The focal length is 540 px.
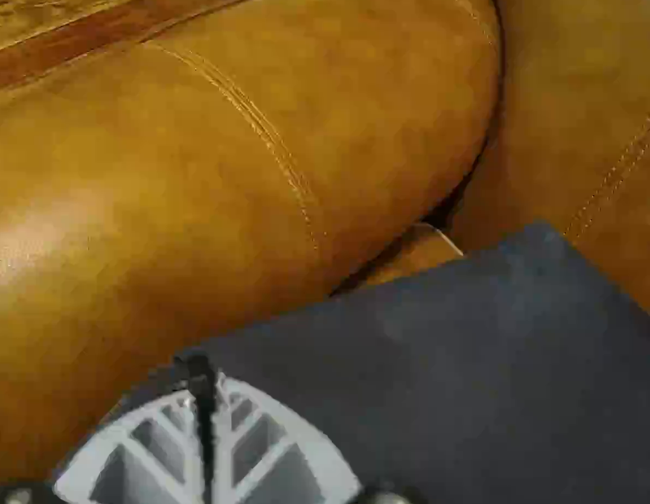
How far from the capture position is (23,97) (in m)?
0.331

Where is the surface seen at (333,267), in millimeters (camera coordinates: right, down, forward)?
(9, 11, 409)

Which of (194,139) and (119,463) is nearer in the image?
(119,463)

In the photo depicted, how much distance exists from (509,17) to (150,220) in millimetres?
412

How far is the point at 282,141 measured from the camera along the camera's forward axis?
0.363 m

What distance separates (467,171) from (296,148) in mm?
241

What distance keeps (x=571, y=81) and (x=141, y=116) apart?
0.361 metres

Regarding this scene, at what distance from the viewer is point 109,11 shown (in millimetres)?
766

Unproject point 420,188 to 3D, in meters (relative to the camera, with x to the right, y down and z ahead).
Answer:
(0.081, -0.054, 0.467)

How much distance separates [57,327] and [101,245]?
51mm

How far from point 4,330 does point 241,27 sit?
11.63 inches

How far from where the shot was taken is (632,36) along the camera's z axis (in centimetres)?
43.4

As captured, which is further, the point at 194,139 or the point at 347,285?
the point at 347,285

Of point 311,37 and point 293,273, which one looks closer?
point 293,273

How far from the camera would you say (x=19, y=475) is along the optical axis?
0.810 ft

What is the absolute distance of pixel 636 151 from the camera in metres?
0.448

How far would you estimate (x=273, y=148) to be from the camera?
35.7cm

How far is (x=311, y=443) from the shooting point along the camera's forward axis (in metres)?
0.091

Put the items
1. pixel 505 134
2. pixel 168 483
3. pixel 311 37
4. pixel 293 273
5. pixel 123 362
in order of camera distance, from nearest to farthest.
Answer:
1. pixel 168 483
2. pixel 123 362
3. pixel 293 273
4. pixel 311 37
5. pixel 505 134

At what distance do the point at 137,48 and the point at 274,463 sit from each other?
380 millimetres

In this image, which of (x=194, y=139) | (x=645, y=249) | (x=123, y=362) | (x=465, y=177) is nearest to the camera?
(x=123, y=362)

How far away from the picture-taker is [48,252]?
262 millimetres

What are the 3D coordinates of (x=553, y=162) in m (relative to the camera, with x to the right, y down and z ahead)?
(0.201, -0.078, 0.490)
